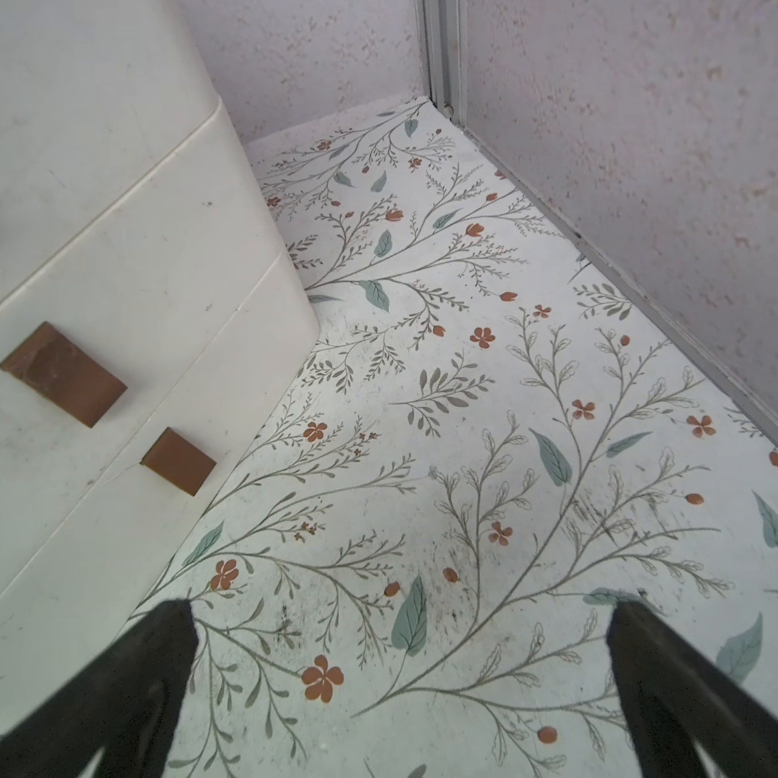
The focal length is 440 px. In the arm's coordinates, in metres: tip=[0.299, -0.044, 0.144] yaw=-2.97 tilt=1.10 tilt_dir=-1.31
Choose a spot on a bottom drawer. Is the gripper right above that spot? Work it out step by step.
Bottom drawer: at (58, 614)
Spot straight below the gripper: (452, 678)
Error right in the image ≈ -0.177 m
Error up in the image ≈ 0.021 m
Image right, in the arm's axes = (cos(yaw), sin(yaw)) = (cos(-2.97), sin(-2.97)) = (-0.985, -0.171)
Image up, in the arm's axes = (-sin(yaw), cos(yaw)) = (0.171, -0.985)
Move = error right × image right + error up × image up = -0.177 × (-0.985, -0.171) + 0.021 × (0.171, -0.985) = (0.178, 0.010) m
Target = tip + move = (0.299, -0.044) + (0.178, 0.010) = (0.477, -0.034) m
Length of the move = √(0.178² + 0.010²) = 0.178 m
Lined up (within 0.02 m)? 0.178 ≥ 0.02, so no
